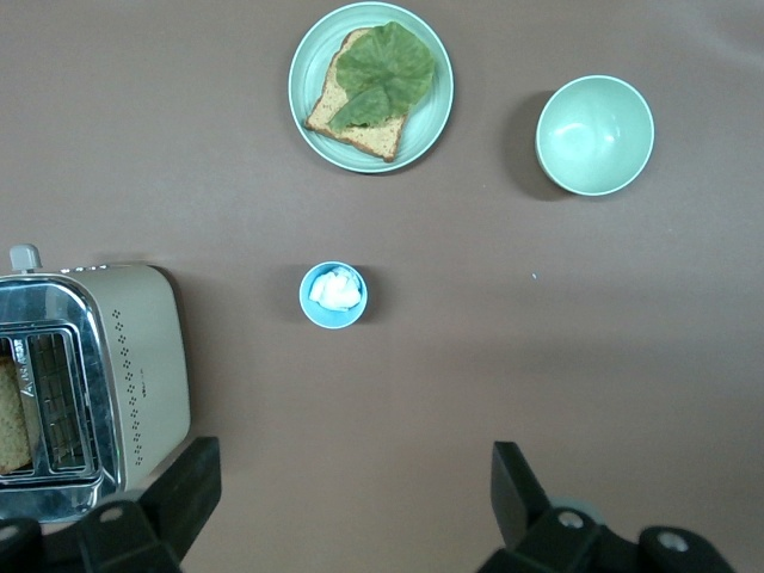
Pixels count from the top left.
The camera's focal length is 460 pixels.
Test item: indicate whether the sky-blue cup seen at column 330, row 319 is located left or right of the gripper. Left, that's it.
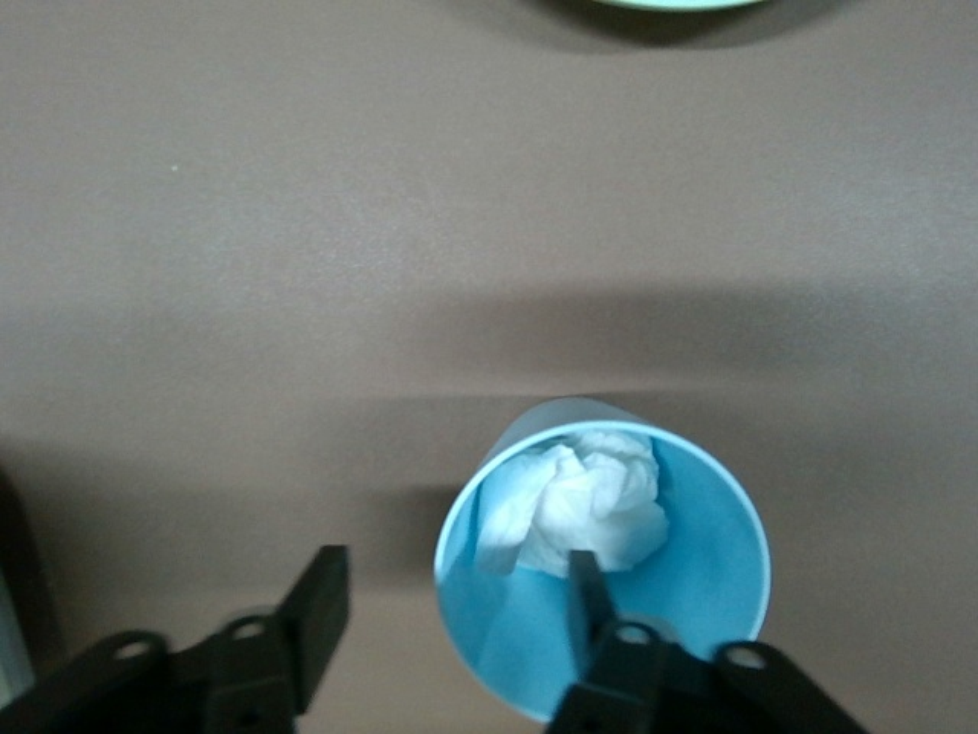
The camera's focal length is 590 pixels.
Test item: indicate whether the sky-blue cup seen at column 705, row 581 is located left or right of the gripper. Right, that's it.
